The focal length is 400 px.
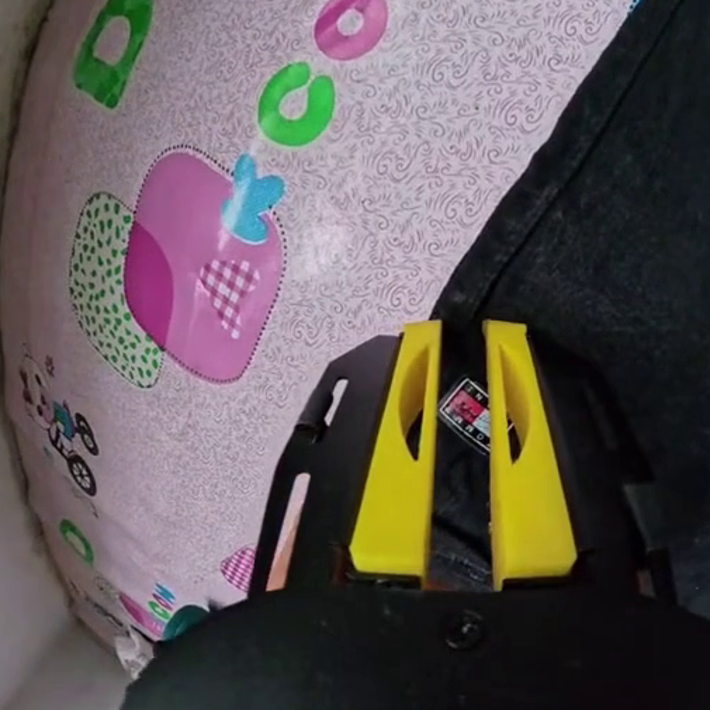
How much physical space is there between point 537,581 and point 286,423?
251mm

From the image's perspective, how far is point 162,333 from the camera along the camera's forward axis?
334 millimetres

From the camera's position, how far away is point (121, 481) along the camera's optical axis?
0.495 m

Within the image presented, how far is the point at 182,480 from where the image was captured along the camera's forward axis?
0.413 metres

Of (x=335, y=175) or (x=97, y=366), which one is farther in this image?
(x=97, y=366)

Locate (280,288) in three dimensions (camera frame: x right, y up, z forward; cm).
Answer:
(-4.9, 4.2, 25.4)

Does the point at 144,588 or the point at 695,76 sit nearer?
the point at 695,76

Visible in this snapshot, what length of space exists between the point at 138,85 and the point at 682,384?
438 millimetres

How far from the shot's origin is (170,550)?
1.632 ft

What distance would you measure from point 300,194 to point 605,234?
170 mm

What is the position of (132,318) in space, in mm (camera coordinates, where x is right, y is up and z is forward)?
(-211, 31, 351)

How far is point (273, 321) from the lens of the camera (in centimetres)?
26.6

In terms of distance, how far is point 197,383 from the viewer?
1.090ft

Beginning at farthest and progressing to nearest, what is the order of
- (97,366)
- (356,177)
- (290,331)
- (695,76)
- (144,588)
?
1. (144,588)
2. (97,366)
3. (290,331)
4. (356,177)
5. (695,76)

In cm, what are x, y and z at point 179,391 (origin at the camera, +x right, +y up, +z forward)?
(-16.1, -3.4, 35.2)

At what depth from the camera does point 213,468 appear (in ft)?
1.220

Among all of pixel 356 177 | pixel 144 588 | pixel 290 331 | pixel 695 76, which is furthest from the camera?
pixel 144 588

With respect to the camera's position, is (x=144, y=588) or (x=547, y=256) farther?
(x=144, y=588)

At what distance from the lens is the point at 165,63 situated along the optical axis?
244mm

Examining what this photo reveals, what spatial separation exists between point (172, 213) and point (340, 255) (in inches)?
6.04

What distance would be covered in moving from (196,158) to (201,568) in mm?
482

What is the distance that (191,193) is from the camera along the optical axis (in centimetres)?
26.6

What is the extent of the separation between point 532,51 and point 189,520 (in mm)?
537
